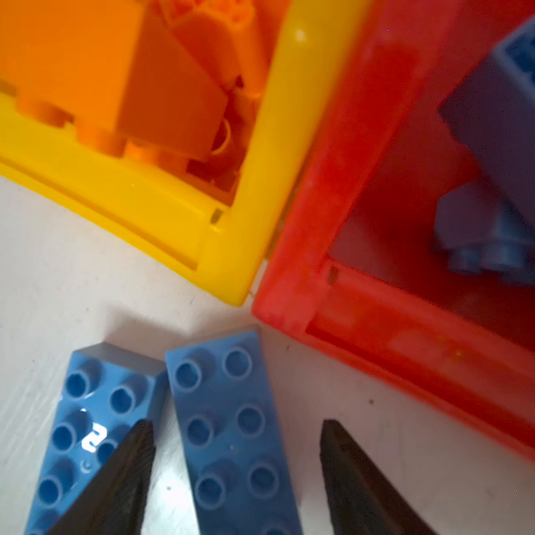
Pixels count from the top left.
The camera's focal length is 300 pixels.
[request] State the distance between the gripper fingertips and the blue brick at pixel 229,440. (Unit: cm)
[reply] 0.3cm
